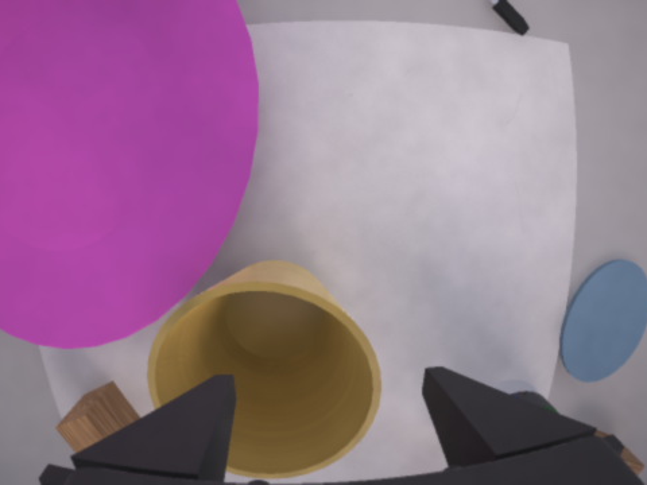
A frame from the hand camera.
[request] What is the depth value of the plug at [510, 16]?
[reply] 18.0 centimetres, roughly.
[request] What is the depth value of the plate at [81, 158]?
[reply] 18.3 centimetres, roughly.
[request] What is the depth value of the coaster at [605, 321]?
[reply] 22.1 centimetres, roughly.
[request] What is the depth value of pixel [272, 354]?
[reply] 20.9 centimetres, roughly.
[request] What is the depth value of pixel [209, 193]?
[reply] 17.7 centimetres, roughly.
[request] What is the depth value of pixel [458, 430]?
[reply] 8.6 centimetres, roughly.
